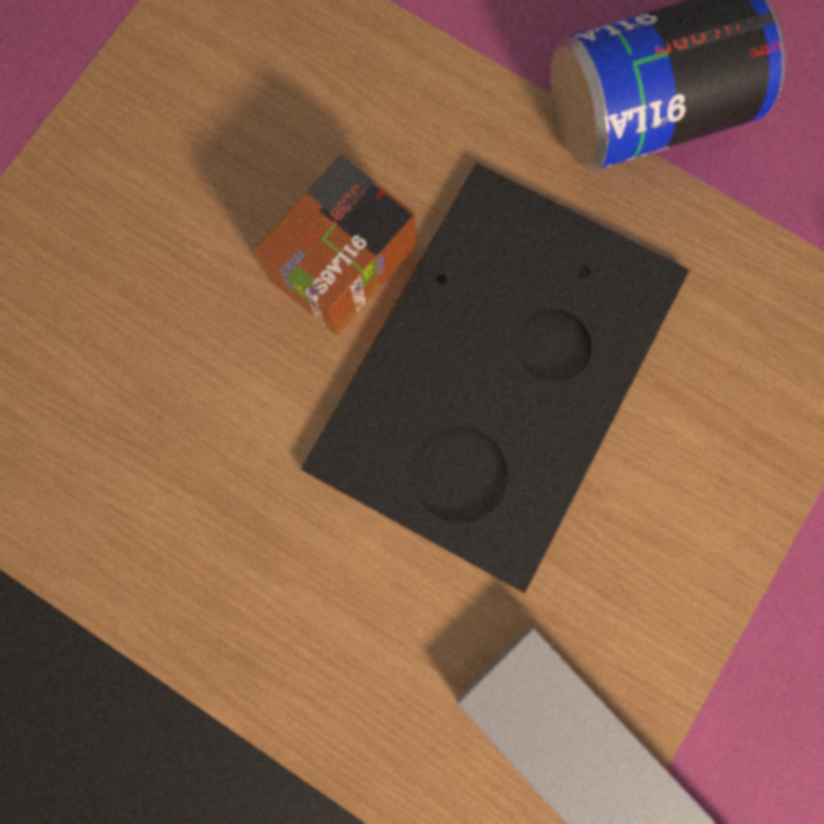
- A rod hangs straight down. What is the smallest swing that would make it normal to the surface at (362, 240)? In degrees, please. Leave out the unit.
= 0
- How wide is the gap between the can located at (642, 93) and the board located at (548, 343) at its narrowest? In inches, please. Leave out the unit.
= 1.0
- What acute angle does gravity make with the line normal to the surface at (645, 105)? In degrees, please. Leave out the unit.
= 42
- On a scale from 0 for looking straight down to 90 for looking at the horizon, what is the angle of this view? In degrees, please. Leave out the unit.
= 10
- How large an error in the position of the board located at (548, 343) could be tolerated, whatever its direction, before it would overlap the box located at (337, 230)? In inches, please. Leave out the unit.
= 0.3
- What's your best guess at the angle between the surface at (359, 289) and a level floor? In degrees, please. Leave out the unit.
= 90
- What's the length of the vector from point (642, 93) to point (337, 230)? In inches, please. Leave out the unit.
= 6.9
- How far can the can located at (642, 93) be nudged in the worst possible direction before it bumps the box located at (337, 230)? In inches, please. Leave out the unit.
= 4.2
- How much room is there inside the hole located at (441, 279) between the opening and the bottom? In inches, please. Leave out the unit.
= 0.2
